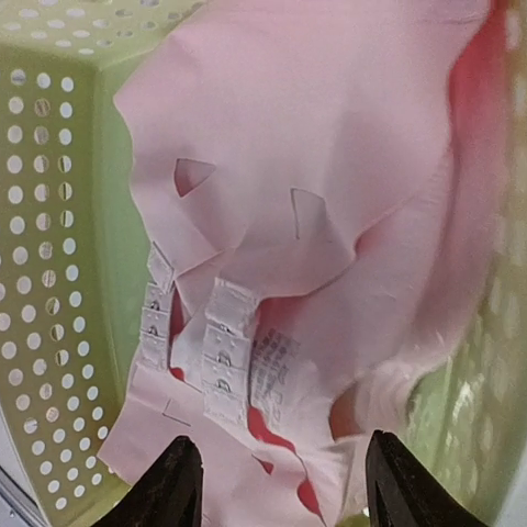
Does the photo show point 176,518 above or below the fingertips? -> Below.
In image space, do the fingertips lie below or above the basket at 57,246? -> Below.
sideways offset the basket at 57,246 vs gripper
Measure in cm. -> 11.9 centimeters left.
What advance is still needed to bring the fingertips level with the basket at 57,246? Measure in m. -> 0.100 meters.
